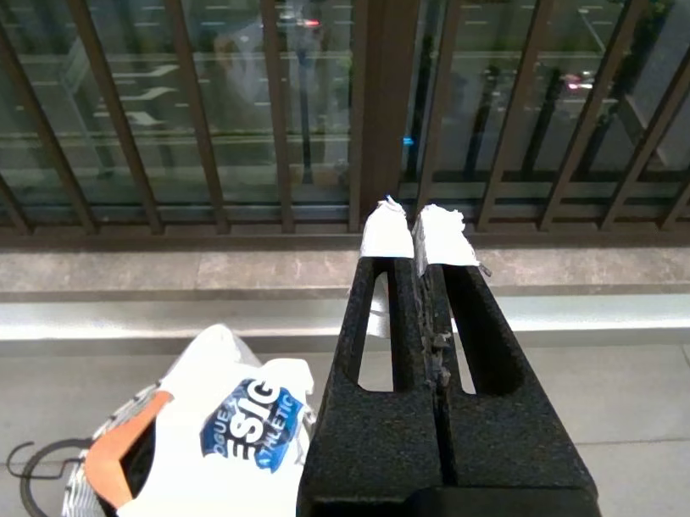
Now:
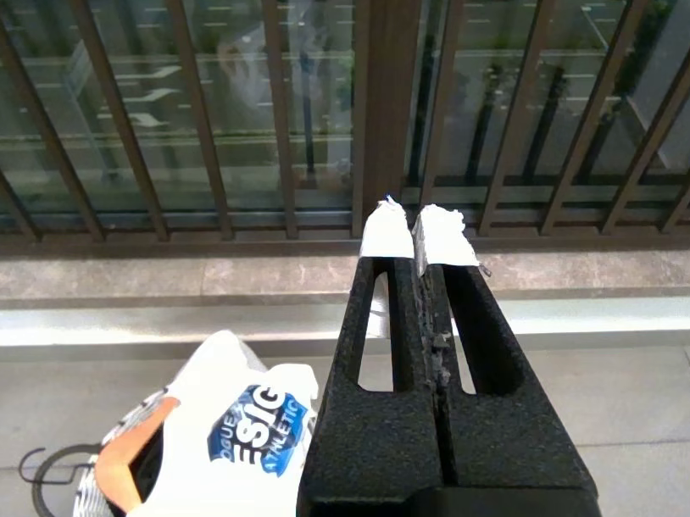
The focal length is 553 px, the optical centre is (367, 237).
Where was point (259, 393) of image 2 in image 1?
[254, 388]
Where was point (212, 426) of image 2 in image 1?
[205, 421]
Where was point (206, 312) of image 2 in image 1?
[200, 306]
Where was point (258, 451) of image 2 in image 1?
[251, 446]
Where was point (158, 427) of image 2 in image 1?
[150, 422]
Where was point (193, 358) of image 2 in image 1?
[186, 353]
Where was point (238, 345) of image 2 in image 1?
[232, 340]
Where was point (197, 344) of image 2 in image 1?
[190, 339]
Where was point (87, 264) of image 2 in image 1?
[80, 257]
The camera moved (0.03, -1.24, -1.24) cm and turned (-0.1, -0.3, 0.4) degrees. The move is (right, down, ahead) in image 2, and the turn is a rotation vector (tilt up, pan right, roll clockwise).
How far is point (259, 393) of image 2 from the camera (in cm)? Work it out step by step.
In image 1: (254, 388)
Lens distortion: small
Without the rotation = (254, 388) rotated by (0.1, 0.3, -0.4) degrees = (258, 388)
Shift in y = 388 − 393 = -5 px, too small to triangulate
Depth ≈ 80.8 cm
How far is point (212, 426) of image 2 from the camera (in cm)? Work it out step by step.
In image 1: (205, 421)
Lens distortion: small
Without the rotation = (205, 421) rotated by (0.1, 0.3, -0.4) degrees = (210, 421)
Shift in y = 421 − 426 = -5 px, too small to triangulate
Depth ≈ 78.0 cm
